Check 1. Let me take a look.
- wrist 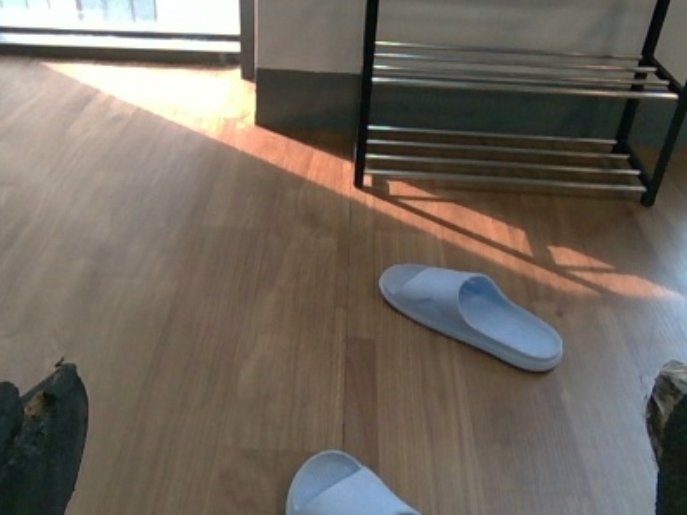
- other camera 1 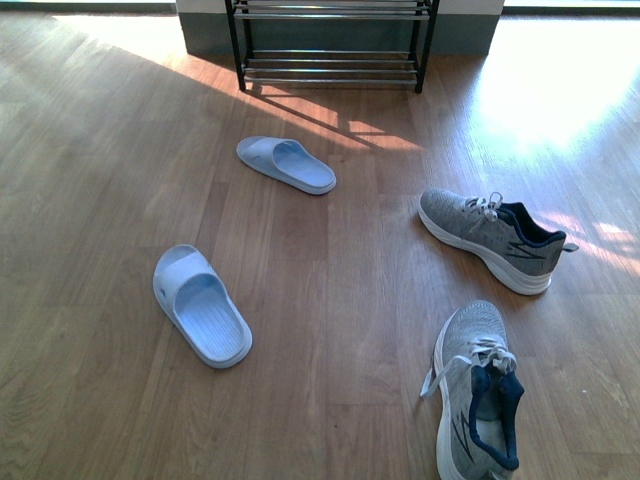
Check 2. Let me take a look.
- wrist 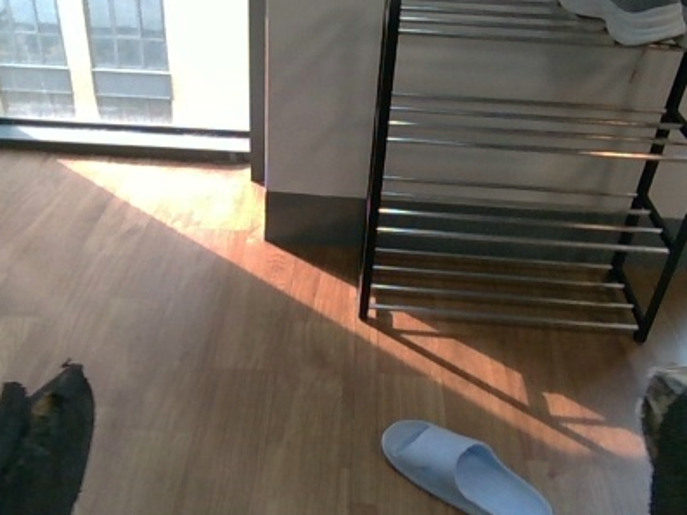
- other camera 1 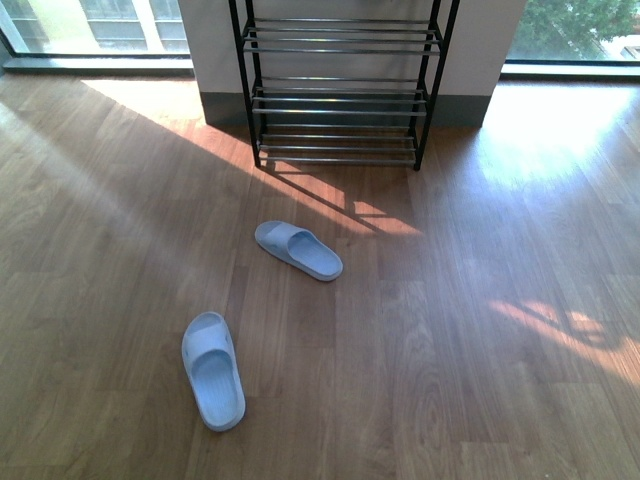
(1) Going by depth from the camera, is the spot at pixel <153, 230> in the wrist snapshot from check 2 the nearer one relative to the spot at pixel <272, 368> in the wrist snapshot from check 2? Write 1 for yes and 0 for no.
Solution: 0
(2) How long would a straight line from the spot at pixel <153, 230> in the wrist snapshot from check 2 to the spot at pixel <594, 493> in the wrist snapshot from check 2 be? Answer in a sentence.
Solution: Measured point to point, the spot at pixel <153, 230> in the wrist snapshot from check 2 and the spot at pixel <594, 493> in the wrist snapshot from check 2 are 91.9 cm apart.
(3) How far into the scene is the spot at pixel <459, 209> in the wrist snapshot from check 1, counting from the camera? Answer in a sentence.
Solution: The spot at pixel <459, 209> in the wrist snapshot from check 1 sits 113.3 cm from the camera.
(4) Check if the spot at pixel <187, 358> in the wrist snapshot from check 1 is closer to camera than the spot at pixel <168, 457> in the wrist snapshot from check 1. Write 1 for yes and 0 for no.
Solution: 0
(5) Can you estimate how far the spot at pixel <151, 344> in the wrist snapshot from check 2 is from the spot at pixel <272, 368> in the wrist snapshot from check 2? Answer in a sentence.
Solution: The spot at pixel <151, 344> in the wrist snapshot from check 2 lies at a distance from the spot at pixel <272, 368> in the wrist snapshot from check 2 of about 20.7 cm.
